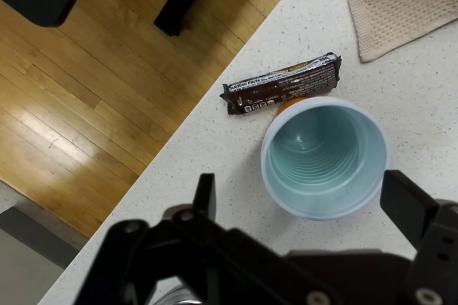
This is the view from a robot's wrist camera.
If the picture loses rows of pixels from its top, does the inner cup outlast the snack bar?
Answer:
yes
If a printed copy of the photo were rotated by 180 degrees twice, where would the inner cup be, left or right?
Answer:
right
